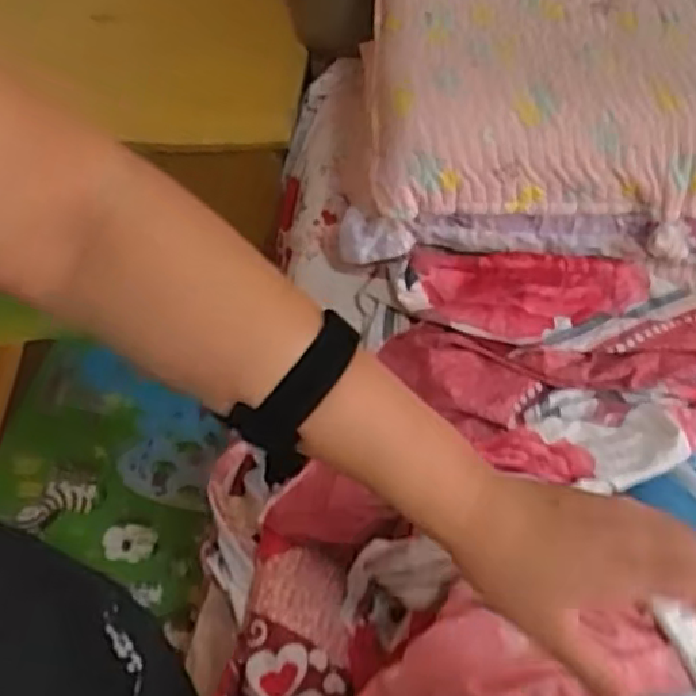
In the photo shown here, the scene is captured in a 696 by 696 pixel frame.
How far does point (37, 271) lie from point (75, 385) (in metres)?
1.29

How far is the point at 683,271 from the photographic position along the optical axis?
1077mm

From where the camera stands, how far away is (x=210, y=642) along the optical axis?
44.03 inches

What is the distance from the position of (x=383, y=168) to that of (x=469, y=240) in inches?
6.33

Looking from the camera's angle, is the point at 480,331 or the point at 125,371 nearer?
the point at 480,331

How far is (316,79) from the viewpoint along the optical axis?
4.454 feet

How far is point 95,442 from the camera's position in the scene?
1.57 m

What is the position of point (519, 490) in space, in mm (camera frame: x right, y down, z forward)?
(89, 73, 440)

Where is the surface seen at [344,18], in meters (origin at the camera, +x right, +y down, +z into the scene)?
(-0.007, -0.544, 1.351)

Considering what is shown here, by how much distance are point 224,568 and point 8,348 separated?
2.884 ft

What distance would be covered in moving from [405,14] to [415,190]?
0.26 metres

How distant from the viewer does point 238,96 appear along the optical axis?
1538 mm

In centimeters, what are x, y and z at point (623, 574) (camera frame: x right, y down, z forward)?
(13.7, 11.1, 42.3)

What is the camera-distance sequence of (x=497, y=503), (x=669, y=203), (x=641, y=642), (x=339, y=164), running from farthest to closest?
(x=339, y=164), (x=669, y=203), (x=641, y=642), (x=497, y=503)

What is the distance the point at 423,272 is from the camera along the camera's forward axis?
107.9 centimetres

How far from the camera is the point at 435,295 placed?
108.8 centimetres

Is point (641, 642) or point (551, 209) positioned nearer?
point (641, 642)

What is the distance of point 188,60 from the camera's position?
157.5 cm

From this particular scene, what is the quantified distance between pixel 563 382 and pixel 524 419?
0.08 meters

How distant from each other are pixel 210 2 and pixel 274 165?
16.16 inches

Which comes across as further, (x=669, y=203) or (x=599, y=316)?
(x=599, y=316)

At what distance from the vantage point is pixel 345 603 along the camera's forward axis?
0.89 metres

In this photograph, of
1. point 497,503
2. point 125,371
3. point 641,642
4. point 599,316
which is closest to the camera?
point 497,503
